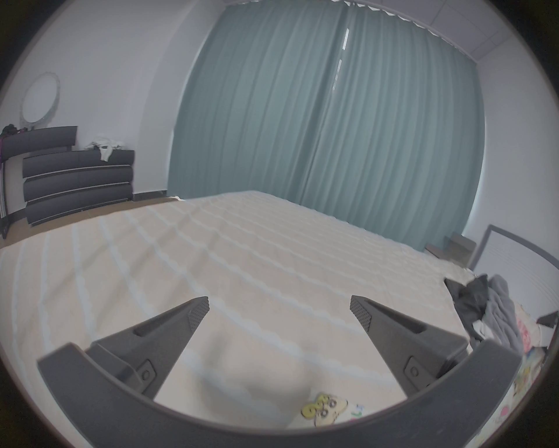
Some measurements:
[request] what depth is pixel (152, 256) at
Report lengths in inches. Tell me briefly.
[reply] The scene depth at pixel (152, 256) is 8.4 in.
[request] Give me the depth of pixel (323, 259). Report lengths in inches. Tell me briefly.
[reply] Judging by eye, pixel (323, 259) is 15.3 in from the camera.
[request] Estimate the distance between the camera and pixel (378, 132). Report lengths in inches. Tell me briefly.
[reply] The range from the camera to pixel (378, 132) is 36.9 in.
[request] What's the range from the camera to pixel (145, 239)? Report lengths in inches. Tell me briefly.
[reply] Pixel (145, 239) sits 9.7 in from the camera.
